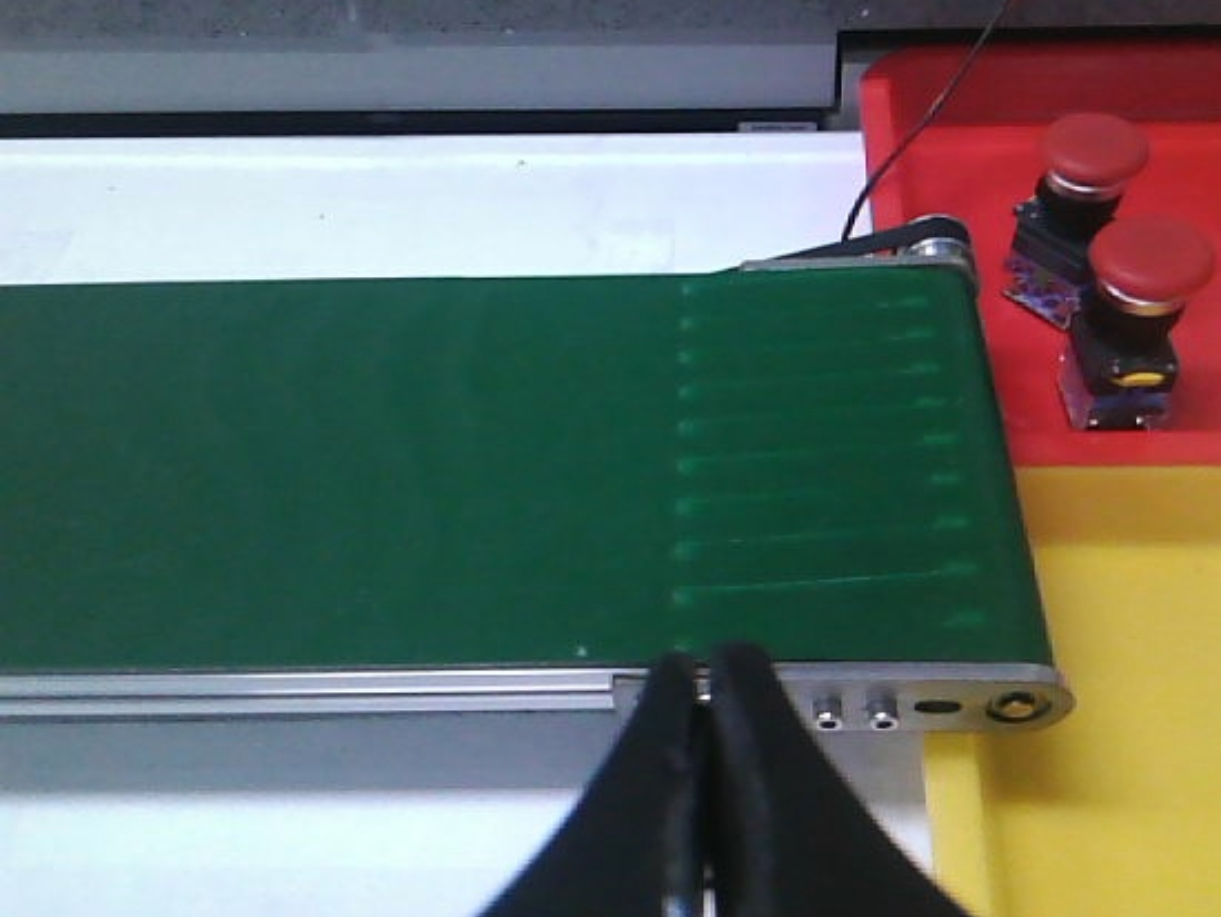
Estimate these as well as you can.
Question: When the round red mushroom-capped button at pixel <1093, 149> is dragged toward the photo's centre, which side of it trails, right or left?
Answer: Right

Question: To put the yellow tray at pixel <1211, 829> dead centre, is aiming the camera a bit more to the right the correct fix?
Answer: Yes

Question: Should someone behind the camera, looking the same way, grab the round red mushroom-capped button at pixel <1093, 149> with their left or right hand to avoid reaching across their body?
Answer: Right

